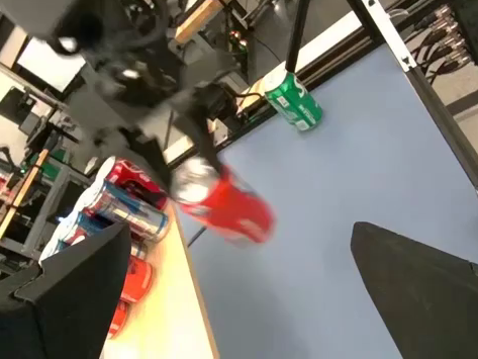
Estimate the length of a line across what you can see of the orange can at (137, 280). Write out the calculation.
Real size ≈ 6.7 cm
Opposite edges: (132, 302), (143, 260)
Size in the image = √((143 − 132)² + (302 − 260)²) = 43 px
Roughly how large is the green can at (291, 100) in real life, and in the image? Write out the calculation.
Real size ≈ 14.2 cm
Opposite edges: (270, 74), (312, 126)
Size in the image = √((312 − 270)² + (126 − 74)²) = 67 px
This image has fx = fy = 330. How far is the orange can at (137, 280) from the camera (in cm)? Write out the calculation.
Distance = focal length × real size ÷ size in the image = 330 × 6.7 ÷ 43 = 51.4 cm
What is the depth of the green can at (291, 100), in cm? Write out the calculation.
Distance = focal length × real size ÷ size in the image = 330 × 14.2 ÷ 67 = 69.9 cm
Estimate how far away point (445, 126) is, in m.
0.471
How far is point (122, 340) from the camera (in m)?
0.503
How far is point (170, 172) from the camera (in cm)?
35.0
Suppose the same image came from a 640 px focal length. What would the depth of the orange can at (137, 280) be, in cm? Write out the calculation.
Distance = focal length × real size ÷ size in the image = 640 × 6.7 ÷ 43 = 99.7 cm
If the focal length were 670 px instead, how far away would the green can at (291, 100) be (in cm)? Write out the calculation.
Distance = focal length × real size ÷ size in the image = 670 × 14.2 ÷ 67 = 142.0 cm
